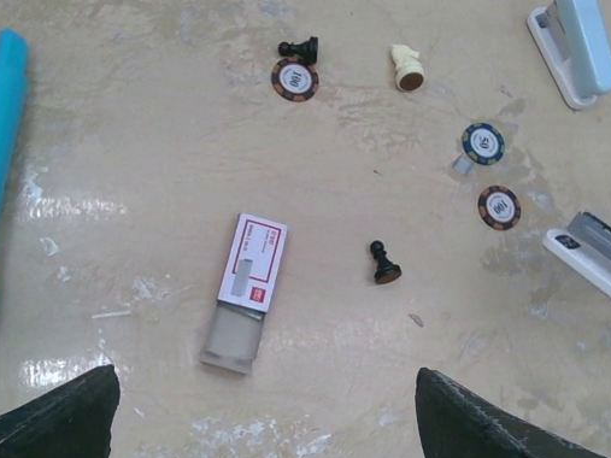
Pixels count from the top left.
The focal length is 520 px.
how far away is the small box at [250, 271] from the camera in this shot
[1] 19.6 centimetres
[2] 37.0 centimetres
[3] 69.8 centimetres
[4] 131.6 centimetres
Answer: 2
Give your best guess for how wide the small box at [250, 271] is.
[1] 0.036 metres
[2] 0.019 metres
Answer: 1
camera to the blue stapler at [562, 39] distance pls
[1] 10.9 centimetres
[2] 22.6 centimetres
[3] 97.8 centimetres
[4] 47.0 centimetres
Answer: 4
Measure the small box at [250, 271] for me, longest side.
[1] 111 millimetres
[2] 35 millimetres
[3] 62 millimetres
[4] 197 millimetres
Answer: 1
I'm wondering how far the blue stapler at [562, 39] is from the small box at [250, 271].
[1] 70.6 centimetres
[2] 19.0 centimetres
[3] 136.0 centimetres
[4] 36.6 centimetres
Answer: 4
